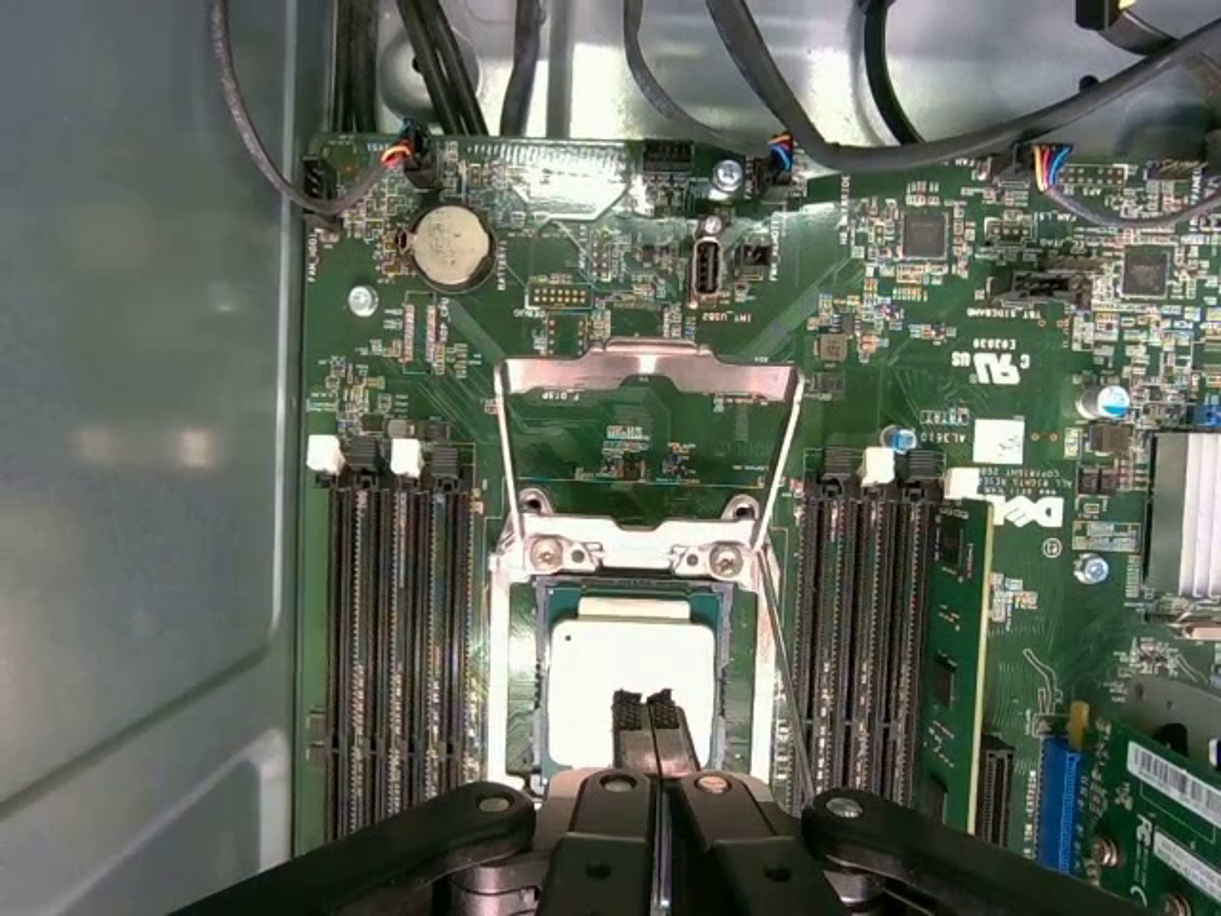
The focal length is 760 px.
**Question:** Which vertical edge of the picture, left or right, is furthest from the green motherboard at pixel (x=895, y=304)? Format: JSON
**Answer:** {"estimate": "left"}

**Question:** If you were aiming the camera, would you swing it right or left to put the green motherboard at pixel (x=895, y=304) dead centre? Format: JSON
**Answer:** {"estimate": "right"}

